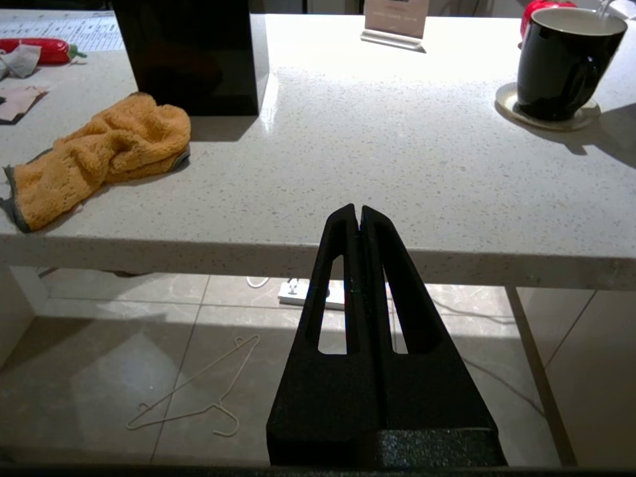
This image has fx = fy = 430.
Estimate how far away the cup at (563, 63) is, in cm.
45.6
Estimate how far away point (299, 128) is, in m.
0.50
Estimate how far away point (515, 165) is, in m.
0.45
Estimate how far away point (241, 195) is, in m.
0.41
